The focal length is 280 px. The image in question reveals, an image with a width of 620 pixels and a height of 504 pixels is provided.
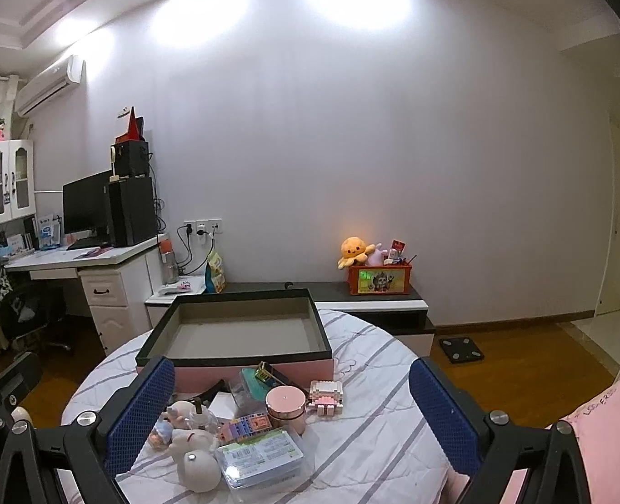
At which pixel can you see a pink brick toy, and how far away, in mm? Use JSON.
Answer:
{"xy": [327, 396], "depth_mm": 320}

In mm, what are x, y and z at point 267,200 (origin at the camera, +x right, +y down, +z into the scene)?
(-240, -294, 1561)

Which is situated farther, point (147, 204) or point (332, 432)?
point (147, 204)

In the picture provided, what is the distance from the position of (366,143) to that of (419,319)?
3.227ft

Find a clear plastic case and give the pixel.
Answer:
(263, 457)

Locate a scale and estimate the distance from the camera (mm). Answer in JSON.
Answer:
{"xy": [461, 349], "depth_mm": 1530}

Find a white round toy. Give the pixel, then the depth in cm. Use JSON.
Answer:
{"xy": [199, 466], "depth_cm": 18.4}

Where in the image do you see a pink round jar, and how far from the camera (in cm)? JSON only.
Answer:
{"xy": [286, 407], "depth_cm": 26.5}

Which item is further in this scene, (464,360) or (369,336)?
(464,360)

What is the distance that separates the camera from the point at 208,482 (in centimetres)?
17.9

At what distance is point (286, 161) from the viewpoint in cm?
151.2

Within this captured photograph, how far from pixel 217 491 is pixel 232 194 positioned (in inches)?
59.83

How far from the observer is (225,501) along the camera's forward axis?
17.7 centimetres

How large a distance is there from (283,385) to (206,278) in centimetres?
126.1

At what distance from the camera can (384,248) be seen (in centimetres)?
161.9

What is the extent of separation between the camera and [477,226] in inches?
62.17

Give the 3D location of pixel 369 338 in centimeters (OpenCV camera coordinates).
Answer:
(10.8, 15.2, 47.7)

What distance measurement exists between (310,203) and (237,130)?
59.9 centimetres

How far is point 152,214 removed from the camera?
1473 mm

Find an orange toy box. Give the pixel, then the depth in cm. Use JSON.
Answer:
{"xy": [380, 279], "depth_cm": 143.3}

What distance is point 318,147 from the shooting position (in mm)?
1495

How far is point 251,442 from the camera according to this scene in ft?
0.76

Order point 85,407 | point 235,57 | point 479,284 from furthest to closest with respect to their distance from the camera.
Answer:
point 479,284, point 235,57, point 85,407
